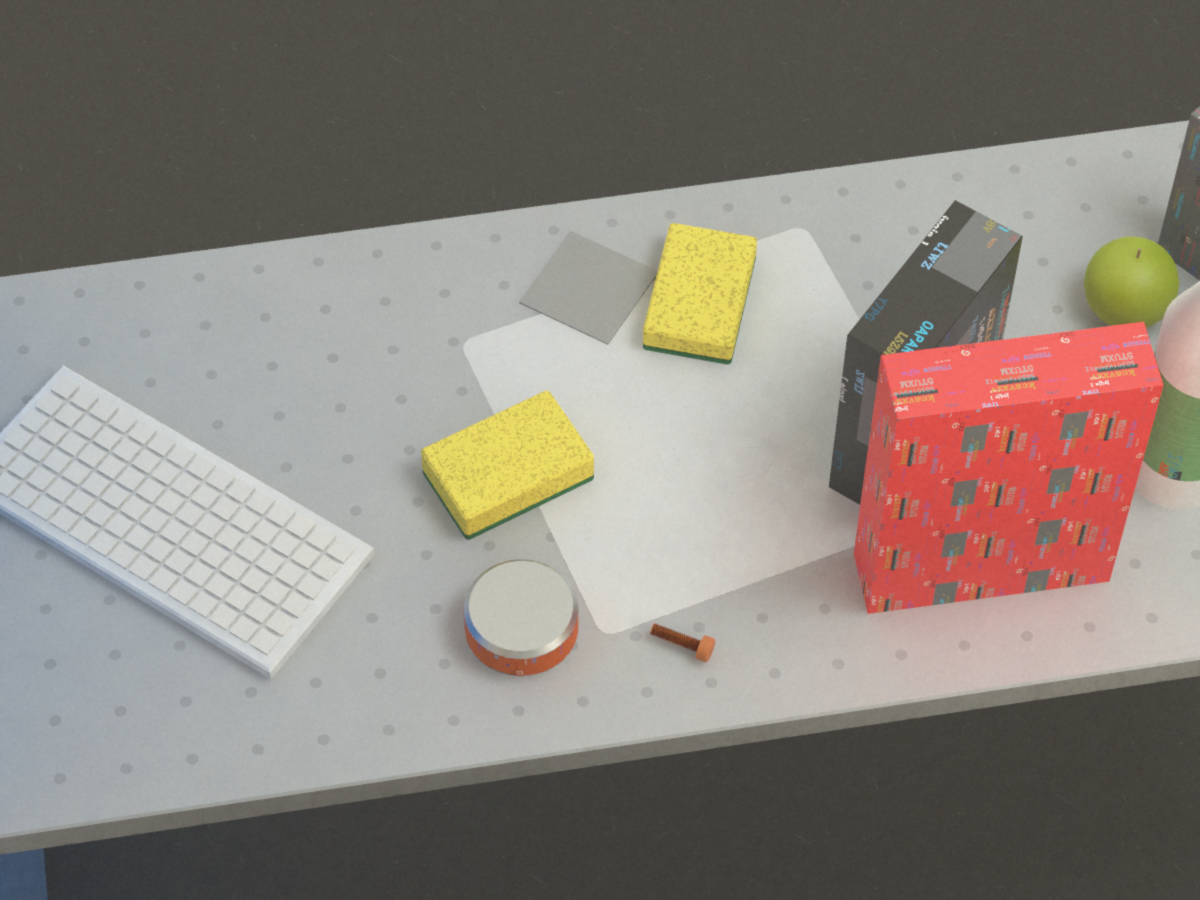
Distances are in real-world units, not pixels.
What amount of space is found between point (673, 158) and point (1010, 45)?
40.5 cm

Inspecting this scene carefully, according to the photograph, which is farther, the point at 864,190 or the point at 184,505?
the point at 864,190

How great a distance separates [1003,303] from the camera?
236.1cm

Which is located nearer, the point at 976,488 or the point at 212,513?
the point at 976,488

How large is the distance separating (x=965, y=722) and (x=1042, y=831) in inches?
5.19

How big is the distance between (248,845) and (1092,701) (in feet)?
2.667

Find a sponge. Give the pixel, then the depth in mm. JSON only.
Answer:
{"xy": [507, 464], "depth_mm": 2401}

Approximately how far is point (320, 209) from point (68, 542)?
3.335 feet

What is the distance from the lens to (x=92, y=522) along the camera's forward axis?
239.3 centimetres

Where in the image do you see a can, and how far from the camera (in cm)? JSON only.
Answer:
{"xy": [521, 617], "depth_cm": 232.5}

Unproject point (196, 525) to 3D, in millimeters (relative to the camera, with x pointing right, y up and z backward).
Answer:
(-306, -57, -2392)

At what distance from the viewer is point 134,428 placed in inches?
95.91

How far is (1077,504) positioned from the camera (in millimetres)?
2280

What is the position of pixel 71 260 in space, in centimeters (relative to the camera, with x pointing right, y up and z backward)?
(-55.3, 19.8, -330.2)

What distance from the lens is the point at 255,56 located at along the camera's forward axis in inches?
136.03

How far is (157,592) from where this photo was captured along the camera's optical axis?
7.741 feet

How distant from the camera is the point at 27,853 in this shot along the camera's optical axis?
9.117ft

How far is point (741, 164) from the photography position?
11.077 ft

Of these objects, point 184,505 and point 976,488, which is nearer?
point 976,488
